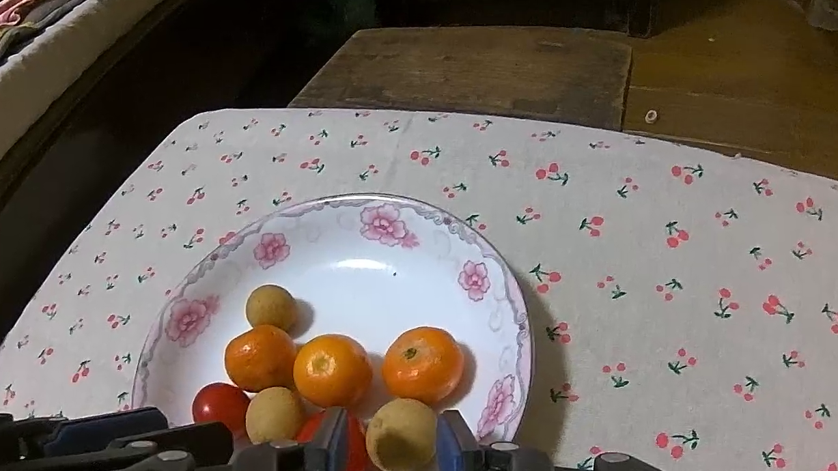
Prompt: check: width of the orange near <425, 363> < 0.05 m?
Response: yep

Prompt: Can you tell how far the orange near <425, 363> is from the camera?
Response: 0.202 m.

Prompt: How far is it from the orange near <425, 363> over to the white flowered plate near <372, 267>?
Response: 0.078 m

Prompt: depth of the white flowered plate
Response: Its depth is about 0.263 m.

